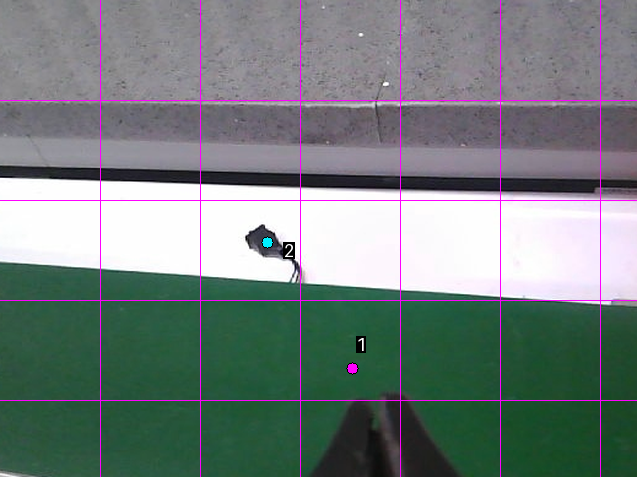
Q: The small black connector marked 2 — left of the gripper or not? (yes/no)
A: yes
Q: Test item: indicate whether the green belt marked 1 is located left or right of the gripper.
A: left
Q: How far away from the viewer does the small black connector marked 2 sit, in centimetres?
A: 51.0 centimeters
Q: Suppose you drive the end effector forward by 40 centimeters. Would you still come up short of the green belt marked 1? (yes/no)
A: no
